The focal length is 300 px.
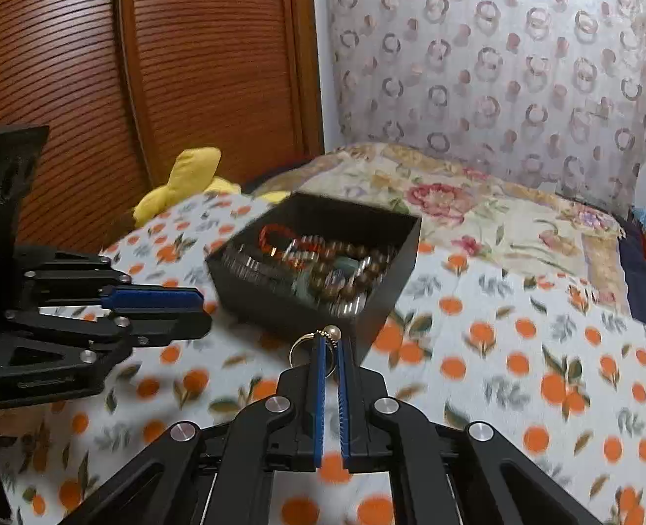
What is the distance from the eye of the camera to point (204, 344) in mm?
224

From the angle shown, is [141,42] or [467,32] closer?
[141,42]

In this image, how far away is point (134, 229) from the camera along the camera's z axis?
0.535 meters

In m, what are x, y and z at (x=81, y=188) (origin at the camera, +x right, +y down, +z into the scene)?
(-0.669, -0.209, 0.625)

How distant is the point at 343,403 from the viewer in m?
0.081

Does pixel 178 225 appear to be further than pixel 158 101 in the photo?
No

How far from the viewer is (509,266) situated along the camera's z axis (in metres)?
0.676

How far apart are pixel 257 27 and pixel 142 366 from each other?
1172 millimetres

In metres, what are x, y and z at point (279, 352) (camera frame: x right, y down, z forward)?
(-0.032, 0.065, 0.214)

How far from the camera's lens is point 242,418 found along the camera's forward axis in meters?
0.071

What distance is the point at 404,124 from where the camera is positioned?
1.881 meters

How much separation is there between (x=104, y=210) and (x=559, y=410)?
1.013 meters

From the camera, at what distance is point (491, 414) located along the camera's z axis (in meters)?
0.155

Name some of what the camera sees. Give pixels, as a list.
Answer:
- gold ring [332,333]

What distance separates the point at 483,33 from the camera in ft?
4.019

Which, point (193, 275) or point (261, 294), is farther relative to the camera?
point (193, 275)

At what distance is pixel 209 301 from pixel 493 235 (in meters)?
0.823

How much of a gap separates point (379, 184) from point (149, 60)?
2.931 feet
